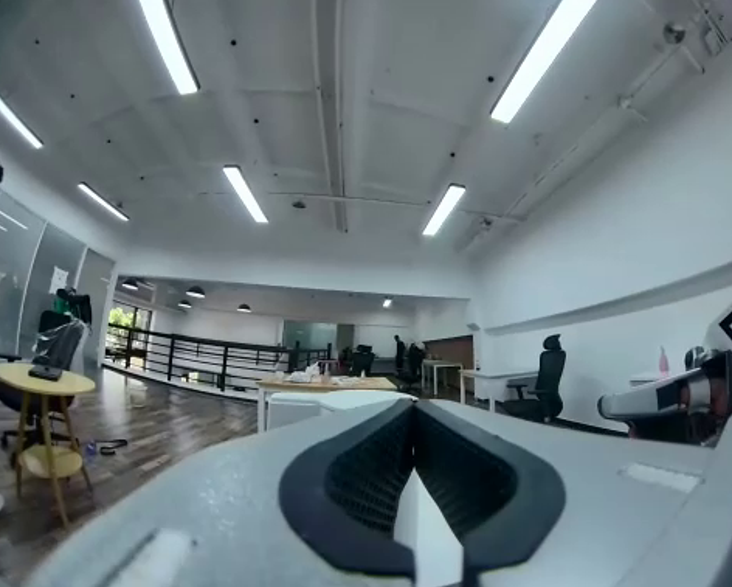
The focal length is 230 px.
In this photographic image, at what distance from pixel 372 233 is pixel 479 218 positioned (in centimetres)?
215.2

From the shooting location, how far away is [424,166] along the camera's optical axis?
282.0cm

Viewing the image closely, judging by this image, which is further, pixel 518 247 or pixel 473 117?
pixel 518 247

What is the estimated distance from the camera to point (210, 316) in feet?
18.422

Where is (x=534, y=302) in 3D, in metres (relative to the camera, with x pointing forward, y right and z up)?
(2.841, 2.410, -0.140)

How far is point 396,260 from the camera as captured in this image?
4.652 m

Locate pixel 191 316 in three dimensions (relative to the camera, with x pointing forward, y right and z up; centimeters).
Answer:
(560.5, -458.4, -60.0)

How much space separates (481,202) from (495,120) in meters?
1.443

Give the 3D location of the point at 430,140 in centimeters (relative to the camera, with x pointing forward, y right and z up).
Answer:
(239.3, 71.0, 182.2)

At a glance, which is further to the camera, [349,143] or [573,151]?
[349,143]

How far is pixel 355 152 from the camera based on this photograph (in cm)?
272.7

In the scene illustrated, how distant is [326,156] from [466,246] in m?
3.073

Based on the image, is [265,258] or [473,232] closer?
[473,232]

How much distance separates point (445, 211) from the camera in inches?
109.55

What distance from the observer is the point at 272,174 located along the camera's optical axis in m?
3.416

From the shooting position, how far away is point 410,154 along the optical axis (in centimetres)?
266.1

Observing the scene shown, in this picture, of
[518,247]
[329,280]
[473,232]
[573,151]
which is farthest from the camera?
[329,280]

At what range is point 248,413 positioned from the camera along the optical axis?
3090mm

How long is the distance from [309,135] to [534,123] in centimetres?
264.7

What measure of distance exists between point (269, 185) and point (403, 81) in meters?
2.737

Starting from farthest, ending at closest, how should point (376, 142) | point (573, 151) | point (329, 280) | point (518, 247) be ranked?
point (329, 280)
point (518, 247)
point (376, 142)
point (573, 151)

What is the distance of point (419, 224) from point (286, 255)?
266.2cm

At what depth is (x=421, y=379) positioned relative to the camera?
18.045ft
